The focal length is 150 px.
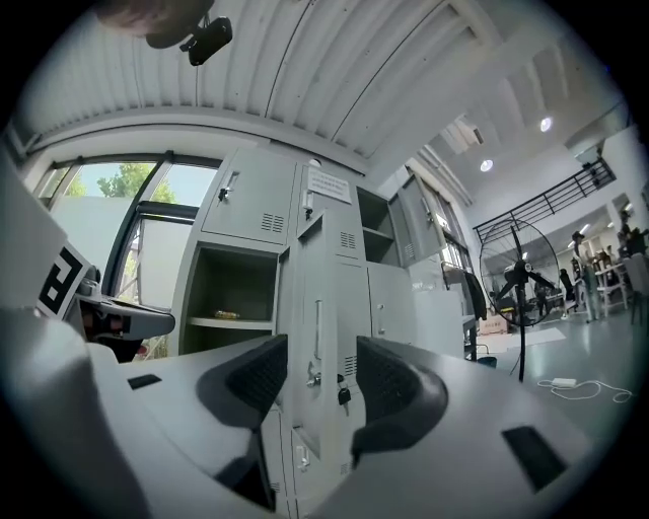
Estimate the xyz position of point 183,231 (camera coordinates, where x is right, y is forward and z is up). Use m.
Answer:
(-1.127, 0.982, 0.250)

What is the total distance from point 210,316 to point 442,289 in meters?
2.299

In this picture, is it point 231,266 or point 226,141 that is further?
point 226,141

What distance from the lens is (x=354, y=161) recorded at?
1471mm

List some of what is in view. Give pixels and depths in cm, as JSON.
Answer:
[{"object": "door", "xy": [319, 305], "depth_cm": 23.4}]

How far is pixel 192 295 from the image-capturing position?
13.79 inches

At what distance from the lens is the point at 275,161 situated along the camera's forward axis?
562 mm

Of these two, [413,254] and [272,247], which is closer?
[272,247]

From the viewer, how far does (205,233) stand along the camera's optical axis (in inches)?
14.74

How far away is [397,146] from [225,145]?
1.642 meters

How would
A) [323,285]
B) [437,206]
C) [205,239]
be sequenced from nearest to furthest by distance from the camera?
[323,285], [205,239], [437,206]

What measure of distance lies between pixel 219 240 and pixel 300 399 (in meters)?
0.434

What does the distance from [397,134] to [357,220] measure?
1.376 metres

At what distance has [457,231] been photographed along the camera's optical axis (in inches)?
155.33

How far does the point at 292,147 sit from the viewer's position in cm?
129.9

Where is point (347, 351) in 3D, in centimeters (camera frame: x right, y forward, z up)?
(8.1, 44.3, -28.2)

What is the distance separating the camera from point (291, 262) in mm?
345

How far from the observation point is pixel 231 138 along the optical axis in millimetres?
1021
